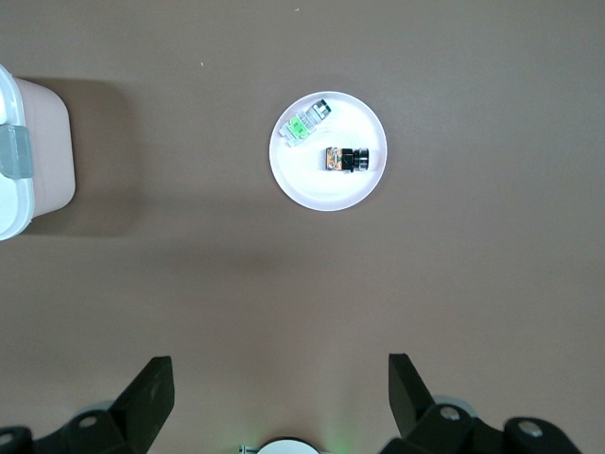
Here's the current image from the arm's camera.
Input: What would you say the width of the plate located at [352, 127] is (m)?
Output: 0.185 m
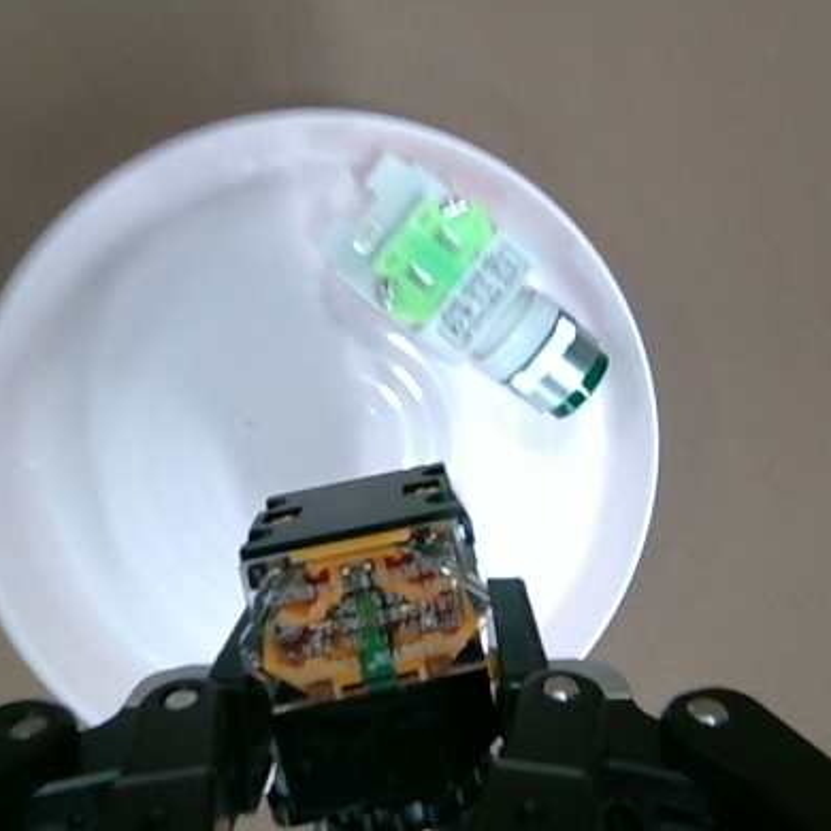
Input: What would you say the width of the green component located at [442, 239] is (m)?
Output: 0.021 m
